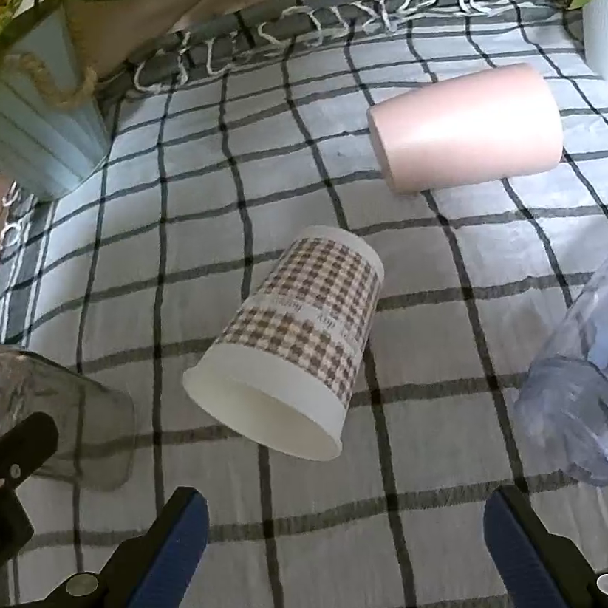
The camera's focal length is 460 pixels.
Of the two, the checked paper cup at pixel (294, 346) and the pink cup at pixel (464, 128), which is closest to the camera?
Looks like the checked paper cup.

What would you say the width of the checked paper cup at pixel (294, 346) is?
roughly 56mm

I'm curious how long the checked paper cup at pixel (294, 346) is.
I make the checked paper cup at pixel (294, 346) about 102mm.

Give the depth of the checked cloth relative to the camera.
That's 194mm.

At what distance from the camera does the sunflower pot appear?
It's 261mm away.

